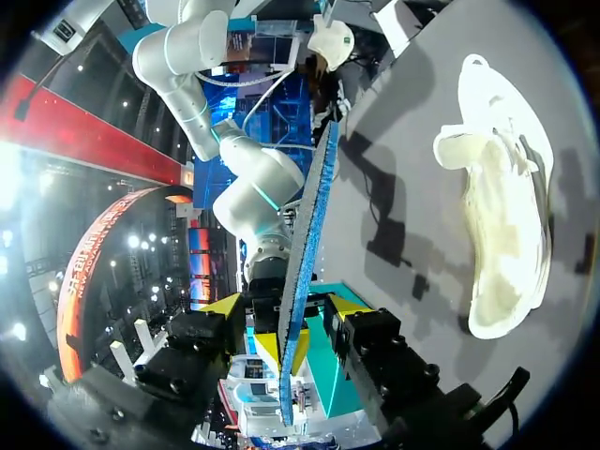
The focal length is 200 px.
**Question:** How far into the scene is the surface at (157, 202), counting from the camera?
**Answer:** around 484.3 cm

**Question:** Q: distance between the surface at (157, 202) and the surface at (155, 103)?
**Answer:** around 302.2 cm

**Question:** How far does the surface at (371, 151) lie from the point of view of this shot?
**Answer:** around 47.8 cm

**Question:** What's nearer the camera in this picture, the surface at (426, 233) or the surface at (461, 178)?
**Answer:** the surface at (461, 178)

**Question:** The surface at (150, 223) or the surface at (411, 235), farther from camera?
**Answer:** the surface at (150, 223)

